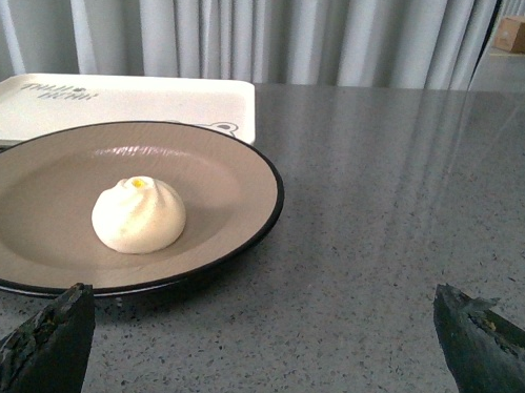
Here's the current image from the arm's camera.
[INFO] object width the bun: 2.3 inches.
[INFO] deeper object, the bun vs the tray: The tray.
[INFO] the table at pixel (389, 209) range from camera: 14.0 inches.
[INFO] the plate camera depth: 10.6 inches.
